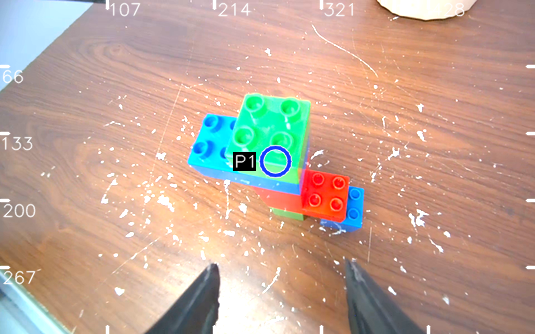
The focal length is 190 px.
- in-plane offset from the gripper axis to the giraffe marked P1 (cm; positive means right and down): (+0, -6)
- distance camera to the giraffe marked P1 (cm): 7
